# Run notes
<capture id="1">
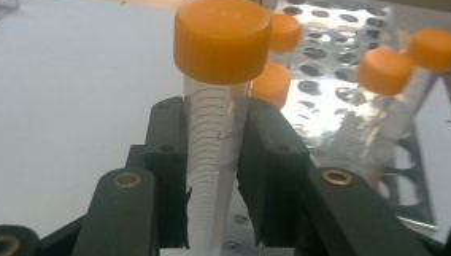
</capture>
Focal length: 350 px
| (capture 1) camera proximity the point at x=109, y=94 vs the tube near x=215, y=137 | the tube near x=215, y=137 |
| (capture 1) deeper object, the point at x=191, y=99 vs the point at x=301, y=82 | the point at x=301, y=82 |
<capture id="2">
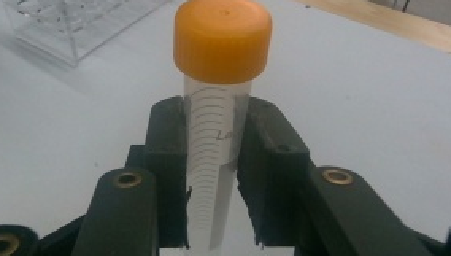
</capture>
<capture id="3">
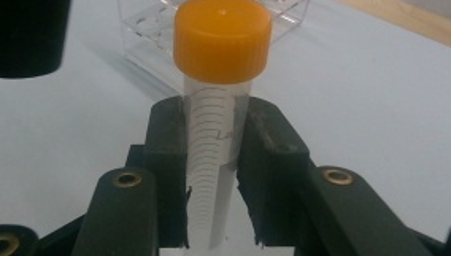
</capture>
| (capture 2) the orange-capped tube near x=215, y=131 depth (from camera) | 3.0 in |
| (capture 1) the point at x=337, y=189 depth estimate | 2.8 in |
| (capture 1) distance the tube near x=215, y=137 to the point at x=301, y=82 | 6.6 in |
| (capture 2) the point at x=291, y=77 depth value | 11.6 in |
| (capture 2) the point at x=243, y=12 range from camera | 2.5 in |
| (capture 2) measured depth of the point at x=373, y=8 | 17.2 in |
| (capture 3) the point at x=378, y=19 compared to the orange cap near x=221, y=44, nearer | the orange cap near x=221, y=44 |
